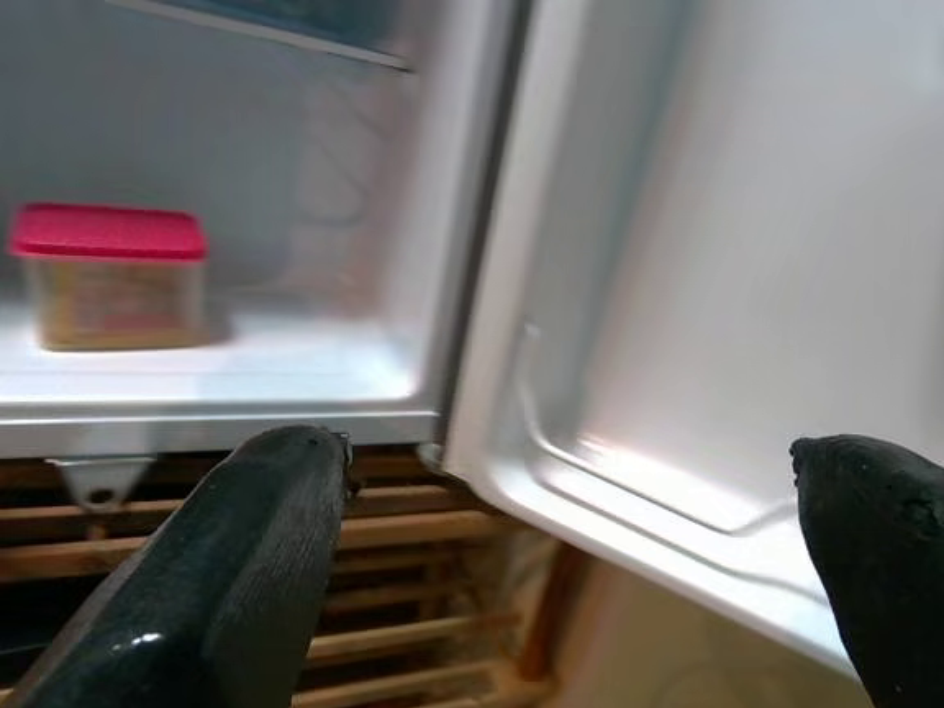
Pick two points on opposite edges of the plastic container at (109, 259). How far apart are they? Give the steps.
True size ≈ 8.2 cm
Edge pixels: (109, 207), (109, 349)
Apparent size = 349 − 207 = 142 px
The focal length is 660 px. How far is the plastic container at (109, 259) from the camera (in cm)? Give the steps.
Depth = focal length × true size ÷ apparent size = 660 × 8.2 ÷ 142 = 38.1 cm
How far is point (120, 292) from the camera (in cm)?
36.6
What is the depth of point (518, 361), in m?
0.278
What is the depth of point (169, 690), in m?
0.054
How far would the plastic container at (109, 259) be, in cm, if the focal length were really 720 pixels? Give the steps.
Depth = focal length × true size ÷ apparent size = 720 × 8.2 ÷ 142 = 41.6 cm
